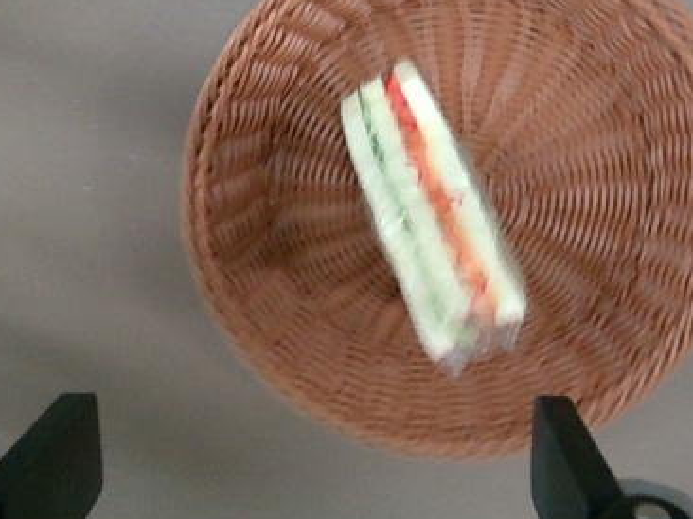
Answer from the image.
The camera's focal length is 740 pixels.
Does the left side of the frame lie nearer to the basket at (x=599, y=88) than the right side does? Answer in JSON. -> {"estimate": "no"}
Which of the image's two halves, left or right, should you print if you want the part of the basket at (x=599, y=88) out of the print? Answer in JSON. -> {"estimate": "left"}
